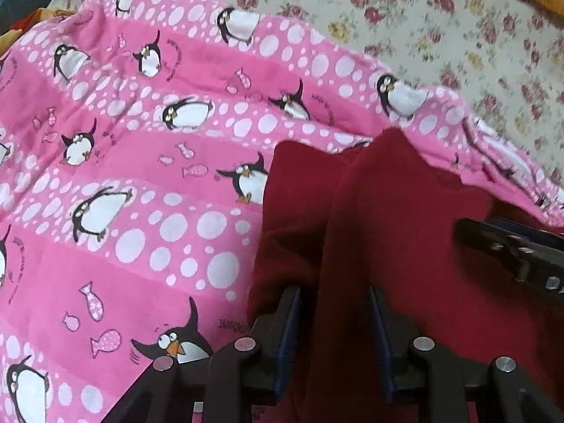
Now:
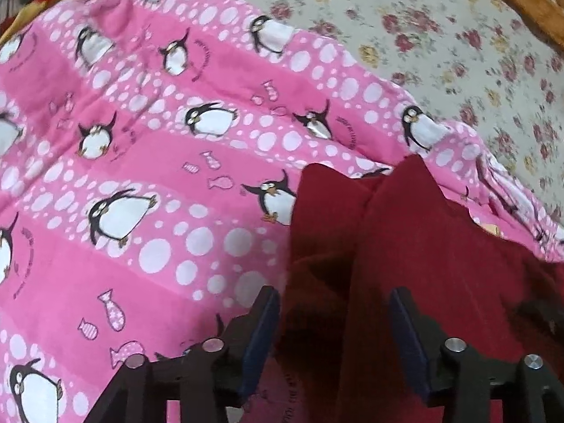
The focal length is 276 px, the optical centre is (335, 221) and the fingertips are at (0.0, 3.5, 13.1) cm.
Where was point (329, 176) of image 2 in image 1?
[301, 152]
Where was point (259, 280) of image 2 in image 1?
[232, 260]
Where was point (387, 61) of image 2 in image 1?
[358, 35]
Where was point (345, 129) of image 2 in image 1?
[322, 107]
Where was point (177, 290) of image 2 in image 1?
[151, 276]
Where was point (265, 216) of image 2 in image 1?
[239, 198]
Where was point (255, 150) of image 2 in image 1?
[232, 137]
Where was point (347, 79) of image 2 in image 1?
[317, 56]
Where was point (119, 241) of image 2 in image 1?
[97, 236]
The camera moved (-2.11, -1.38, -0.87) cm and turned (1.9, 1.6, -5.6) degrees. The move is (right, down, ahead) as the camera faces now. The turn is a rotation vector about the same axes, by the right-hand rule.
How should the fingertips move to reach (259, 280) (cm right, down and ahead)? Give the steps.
Same point in image 1: (232, 260)
Lens distortion: too large to triangulate
Estimated depth: about 15.8 cm
Right of the camera: about -4.5 cm
Down from the camera: about 3.6 cm
From the fingertips = (right, down, depth) - fingertips = (-4.5, 3.6, 15.8) - (0.0, 3.5, 13.1) = (-4.5, 0.1, 2.7) cm
Is that point where the fingertips would close? no
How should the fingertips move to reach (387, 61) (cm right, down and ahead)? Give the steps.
Same point in image 1: (358, 35)
Lens distortion: noticeable, but triangulation still works here
With the camera's turn undone = (358, 35) rotated by (-1.9, -1.6, 5.6) degrees = (367, 51)
Disparity in x = 367 - 387 = -20 px
Pixels from centre = 367 - 335 = 32 px
Depth = (focal length * move right - pixels from centre * move ahead) / disparity = (276 * (-2.11) - 32 * (-0.87)) / (-20) = (-582.36 - (-27.84)) / (-20) = -554.52 / (-20) = 27.7 cm
Right of the camera: about 6.0 cm
Down from the camera: about -18.5 cm
From the fingertips = (right, down, depth) - fingertips = (6.0, -18.5, 27.7) - (0.0, 3.5, 13.1) = (6.0, -22.0, 14.6) cm
Is that point where the fingertips would close? no
